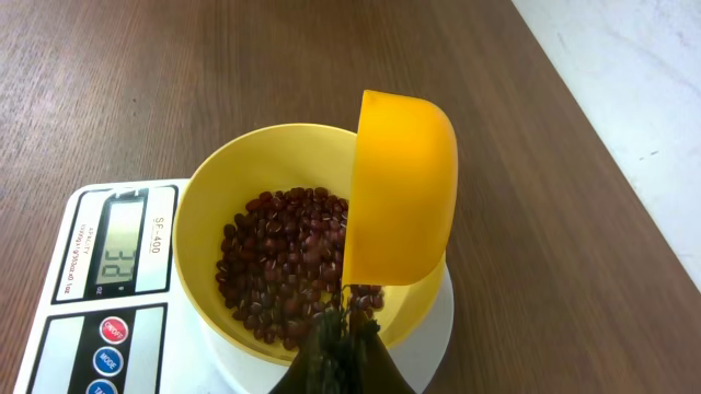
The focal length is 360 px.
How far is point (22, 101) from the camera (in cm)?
25.1
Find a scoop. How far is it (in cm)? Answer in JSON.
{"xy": [405, 165], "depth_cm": 11.0}
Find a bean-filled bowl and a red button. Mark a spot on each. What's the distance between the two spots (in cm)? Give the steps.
Bean-filled bowl: at (288, 158), depth ≈ 19.6 cm
Red button: at (113, 326), depth ≈ 17.5 cm
Gap in the image plane ≈ 12.0 cm
Depth gap = 19.6 - 17.5 = 2.1 cm
Distance = sqrt(gap in the image plane^2 + depth gap^2) = sqrt(12.0^2 + 2.1^2) = 12.2 cm
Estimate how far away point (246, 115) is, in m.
0.293
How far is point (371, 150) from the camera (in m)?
0.111
